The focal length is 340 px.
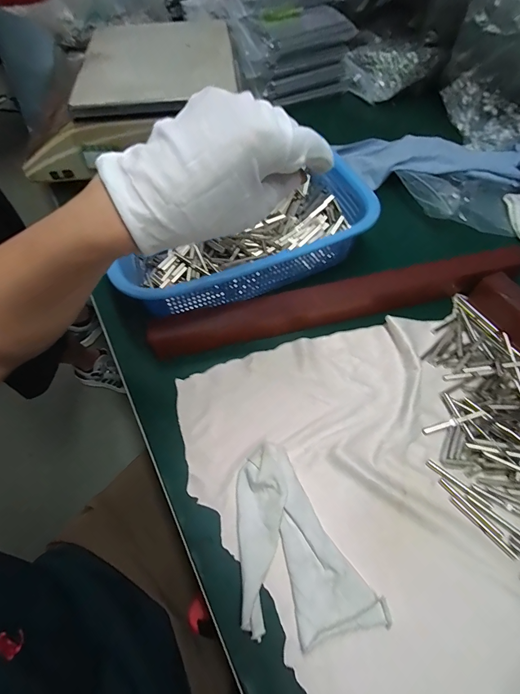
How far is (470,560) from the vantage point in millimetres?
249

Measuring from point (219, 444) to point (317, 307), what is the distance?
16.5cm

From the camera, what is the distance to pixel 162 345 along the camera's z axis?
13.35 inches

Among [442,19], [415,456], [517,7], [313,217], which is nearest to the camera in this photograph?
[415,456]

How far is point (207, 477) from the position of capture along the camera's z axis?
11.38 inches

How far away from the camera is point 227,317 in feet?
1.119

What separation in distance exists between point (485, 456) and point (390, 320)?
0.479ft

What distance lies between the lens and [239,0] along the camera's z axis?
529mm

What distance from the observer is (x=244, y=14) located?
52.6 cm

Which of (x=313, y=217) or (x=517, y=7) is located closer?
(x=313, y=217)

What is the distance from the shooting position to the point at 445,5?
560 millimetres

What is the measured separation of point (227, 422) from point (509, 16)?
691 mm

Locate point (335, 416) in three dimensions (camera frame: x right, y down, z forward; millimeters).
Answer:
(69, 63, 311)

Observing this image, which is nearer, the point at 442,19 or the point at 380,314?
the point at 380,314

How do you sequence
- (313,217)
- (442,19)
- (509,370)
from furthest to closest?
(442,19)
(313,217)
(509,370)

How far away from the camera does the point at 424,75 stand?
1.897ft

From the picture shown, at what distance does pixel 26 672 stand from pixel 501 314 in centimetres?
46.1

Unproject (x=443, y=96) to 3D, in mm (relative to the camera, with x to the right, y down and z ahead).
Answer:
(291, -398, 528)

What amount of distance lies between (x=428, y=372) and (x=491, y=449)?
8.4cm

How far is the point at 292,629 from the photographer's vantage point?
0.235 m

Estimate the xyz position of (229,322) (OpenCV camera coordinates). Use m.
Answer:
(-0.031, -0.025, 0.344)

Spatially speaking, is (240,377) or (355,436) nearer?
(355,436)

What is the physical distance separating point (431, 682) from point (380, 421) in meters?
0.173
